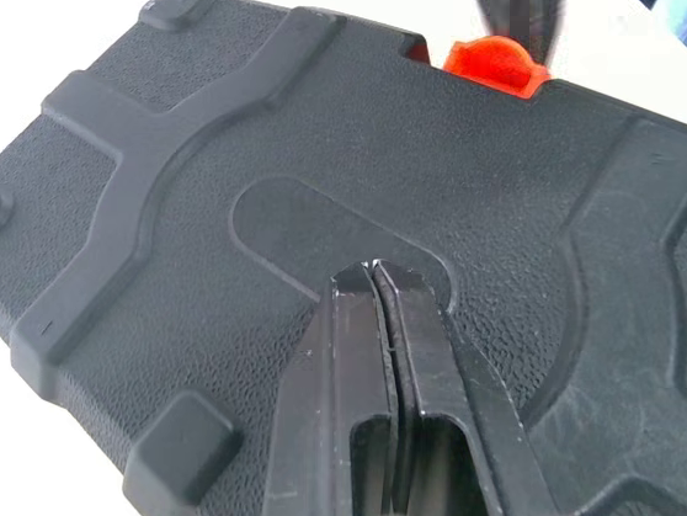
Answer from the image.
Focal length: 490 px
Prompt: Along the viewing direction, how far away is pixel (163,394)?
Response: 10.8 centimeters

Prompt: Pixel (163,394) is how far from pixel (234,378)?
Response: 1.7 centimeters

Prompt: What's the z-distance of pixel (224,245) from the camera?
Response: 12.3 centimeters

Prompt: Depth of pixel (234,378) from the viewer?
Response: 10.7 centimeters

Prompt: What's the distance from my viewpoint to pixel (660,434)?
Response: 9.0 centimeters

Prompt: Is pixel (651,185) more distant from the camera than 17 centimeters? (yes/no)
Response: no

